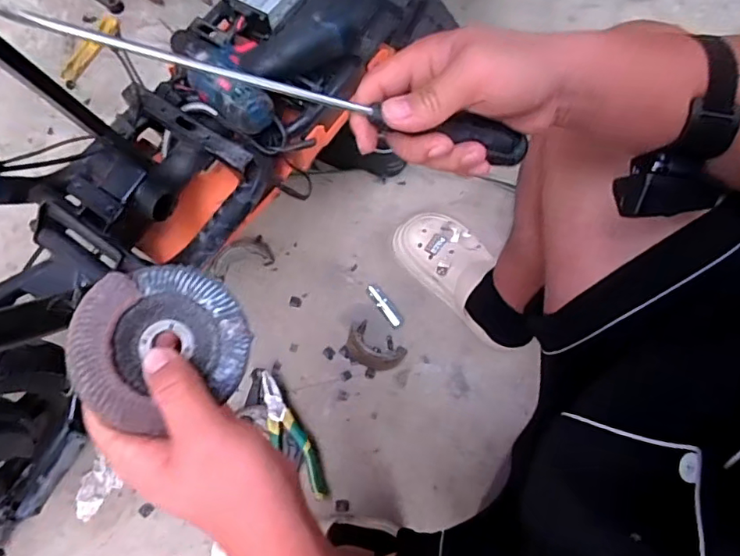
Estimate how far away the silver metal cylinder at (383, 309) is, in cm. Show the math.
Edges: (368, 284), (401, 326)
True size across the view ≈ 8.7 cm
Size in the image = √((401 - 368)² + (326 - 284)²) = 53 px
Focal length ≈ 540 px
Depth = focal length × true size / size in the image = 540 × 8.7 / 53 = 88.6 cm
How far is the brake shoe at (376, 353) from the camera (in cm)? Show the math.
Edges: (349, 329), (401, 362)
True size across the view ≈ 9.8 cm
Size in the image = √((401 - 349)² + (362 - 329)²) = 62 px
Depth = focal length × true size / size in the image = 540 × 9.8 / 62 = 85.4 cm
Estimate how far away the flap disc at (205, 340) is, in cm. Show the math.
Edges: (65, 350), (250, 350)
True size across the view ≈ 10.3 cm
Size in the image = 250 - 65 = 185 px
Depth = focal length × true size / size in the image = 540 × 10.3 / 185 = 30.1 cm
